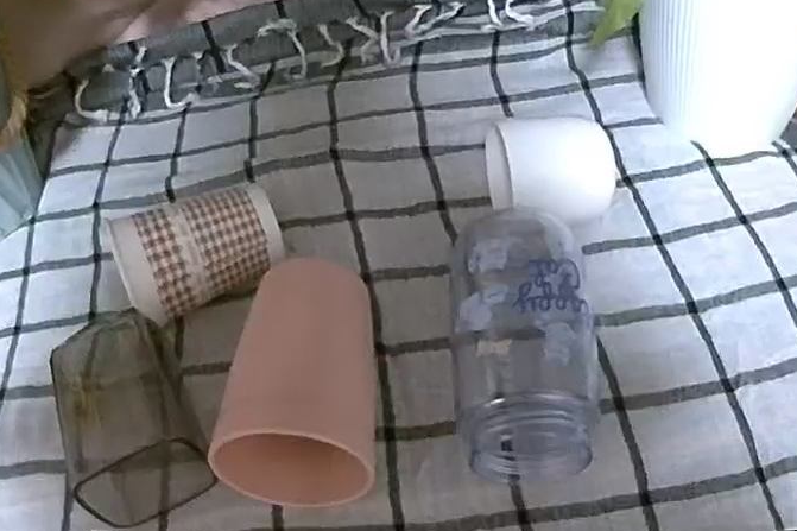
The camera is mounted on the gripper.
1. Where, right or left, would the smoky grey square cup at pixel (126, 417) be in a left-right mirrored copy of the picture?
right
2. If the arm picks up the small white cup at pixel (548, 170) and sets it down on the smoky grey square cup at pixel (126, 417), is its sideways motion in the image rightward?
no
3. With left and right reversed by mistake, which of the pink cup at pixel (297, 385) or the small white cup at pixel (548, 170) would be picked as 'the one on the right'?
the pink cup
